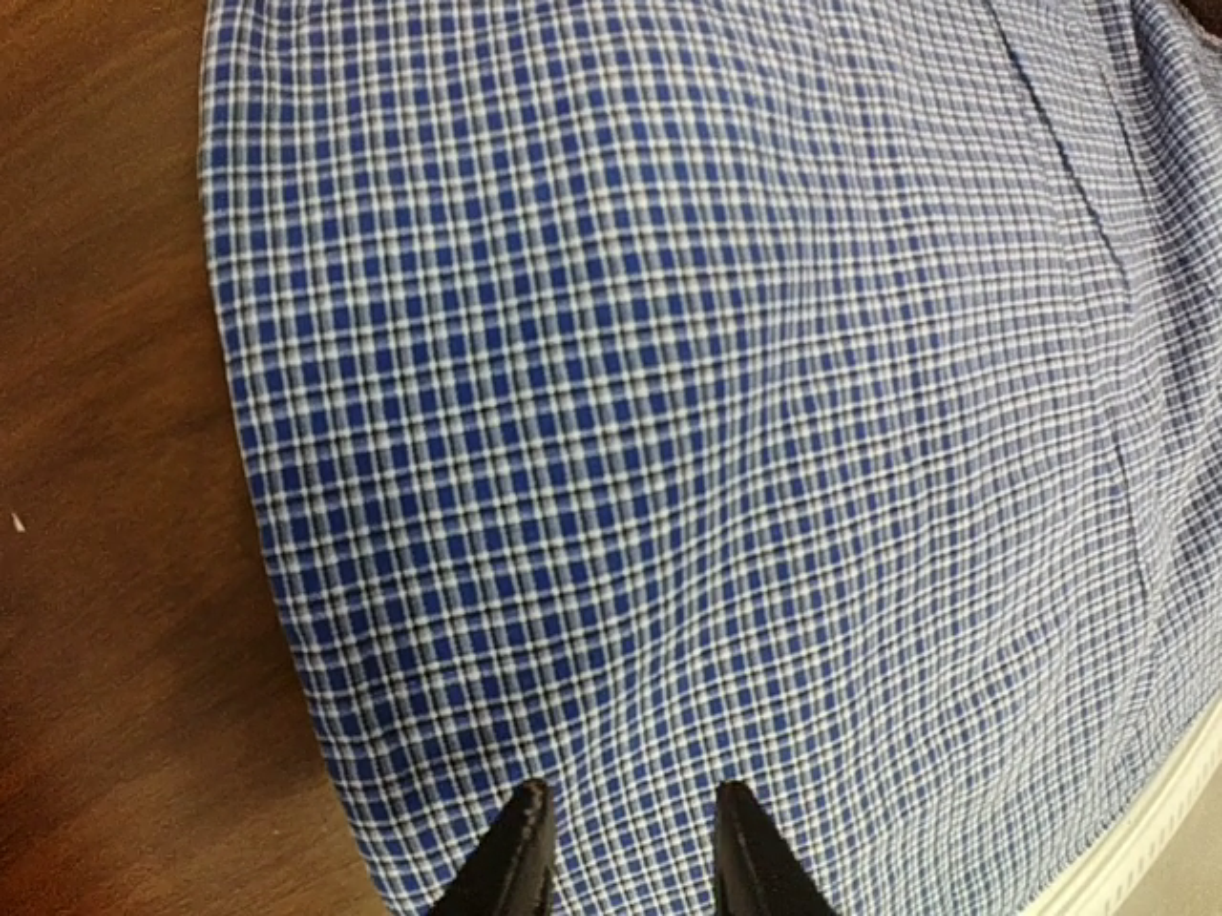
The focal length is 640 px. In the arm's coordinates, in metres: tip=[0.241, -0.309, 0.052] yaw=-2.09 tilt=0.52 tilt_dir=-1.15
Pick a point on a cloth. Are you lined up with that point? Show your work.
Cloth: pixel (722, 371)
Going straight down, the gripper lands at: (577, 725)
Error right in the picture ≈ 0.032 m
Error up in the picture ≈ 0.076 m
Picture right, in the arm's axes = (cos(yaw), sin(yaw)) = (cos(-2.09), sin(-2.09)) = (-0.496, -0.868)
Picture up, in the arm's axes = (-sin(yaw), cos(yaw)) = (0.868, -0.496)
Move = error right * picture right + error up * picture up = 0.032 * (-0.496, -0.868) + 0.076 * (0.868, -0.496) = (0.050, -0.065) m
New position = tip + move = (0.241, -0.309) + (0.050, -0.065) = (0.291, -0.374) m
Length of the move = sqrt(0.050^2 + (-0.065)^2) = 0.082 m
Lined up (within 0.02 m)? 0.082 >= 0.02, so no
